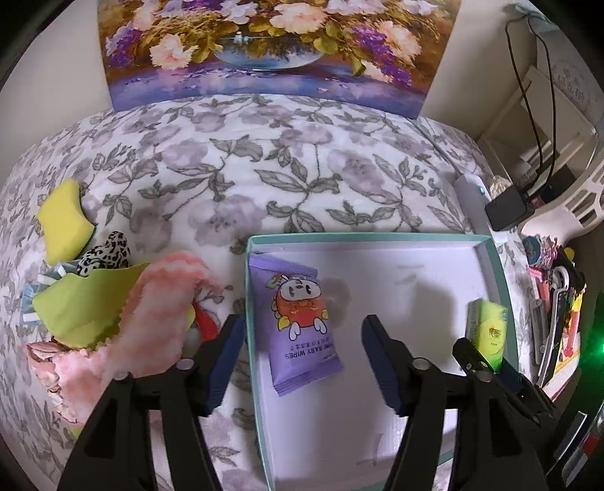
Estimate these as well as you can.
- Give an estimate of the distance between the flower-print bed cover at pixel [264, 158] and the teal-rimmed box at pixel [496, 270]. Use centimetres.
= 32.3
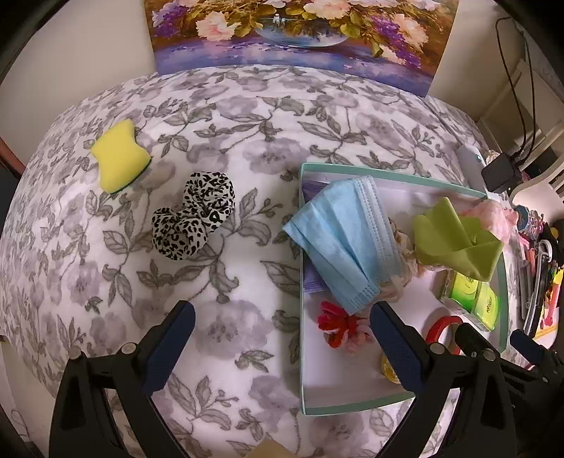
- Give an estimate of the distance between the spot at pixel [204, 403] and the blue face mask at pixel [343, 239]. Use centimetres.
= 19.9
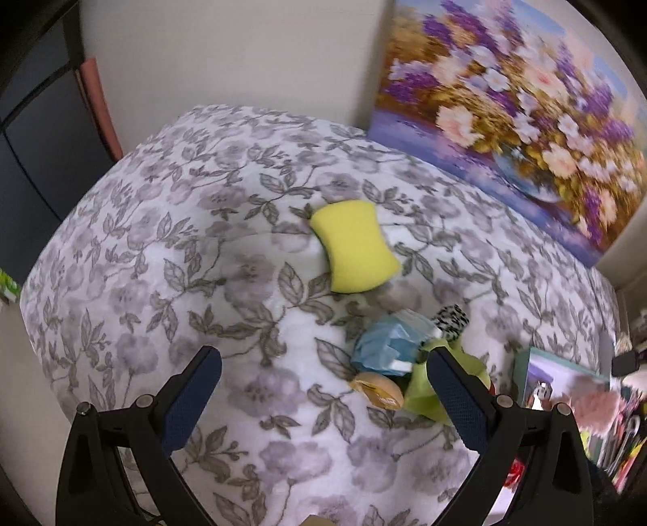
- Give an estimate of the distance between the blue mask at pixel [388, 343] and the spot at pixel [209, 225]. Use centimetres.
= 27.0
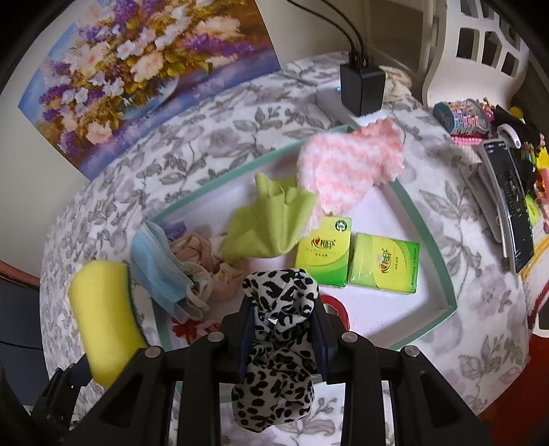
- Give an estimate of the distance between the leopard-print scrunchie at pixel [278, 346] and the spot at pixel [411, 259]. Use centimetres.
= 13.9
